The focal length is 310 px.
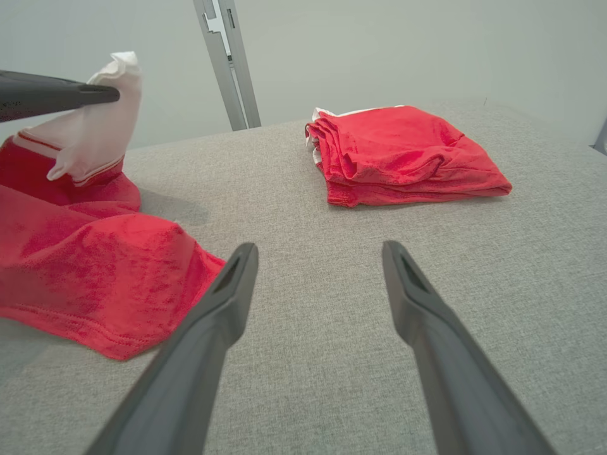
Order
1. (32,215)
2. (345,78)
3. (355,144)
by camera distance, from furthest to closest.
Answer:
(345,78) → (355,144) → (32,215)

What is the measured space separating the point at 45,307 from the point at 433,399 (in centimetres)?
25.3

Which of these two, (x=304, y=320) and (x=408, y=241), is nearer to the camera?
(x=304, y=320)

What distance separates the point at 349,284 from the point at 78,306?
0.192 meters

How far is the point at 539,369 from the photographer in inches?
7.12

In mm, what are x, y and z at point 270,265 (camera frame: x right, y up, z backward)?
(-26, -30, -251)

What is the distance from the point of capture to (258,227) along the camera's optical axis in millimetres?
284

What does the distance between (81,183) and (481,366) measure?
0.327 m

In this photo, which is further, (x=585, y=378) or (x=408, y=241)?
(x=408, y=241)

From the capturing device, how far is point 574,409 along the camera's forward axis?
16.6 cm

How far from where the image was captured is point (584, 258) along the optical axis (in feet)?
0.751

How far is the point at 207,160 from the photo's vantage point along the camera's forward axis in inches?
15.76

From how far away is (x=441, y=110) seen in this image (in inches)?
18.07

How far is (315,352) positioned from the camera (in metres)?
0.201

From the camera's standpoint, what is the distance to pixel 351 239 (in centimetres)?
26.3

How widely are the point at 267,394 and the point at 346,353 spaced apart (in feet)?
0.177

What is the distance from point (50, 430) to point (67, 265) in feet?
0.338

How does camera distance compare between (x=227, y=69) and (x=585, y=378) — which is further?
(x=227, y=69)

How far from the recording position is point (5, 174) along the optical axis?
0.241 meters

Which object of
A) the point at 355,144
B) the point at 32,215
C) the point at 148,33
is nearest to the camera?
the point at 32,215

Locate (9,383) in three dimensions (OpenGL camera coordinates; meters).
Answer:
(-0.203, -0.108, -0.207)

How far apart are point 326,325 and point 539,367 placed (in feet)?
0.430

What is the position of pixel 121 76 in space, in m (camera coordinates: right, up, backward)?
(-0.138, 0.114, -0.233)
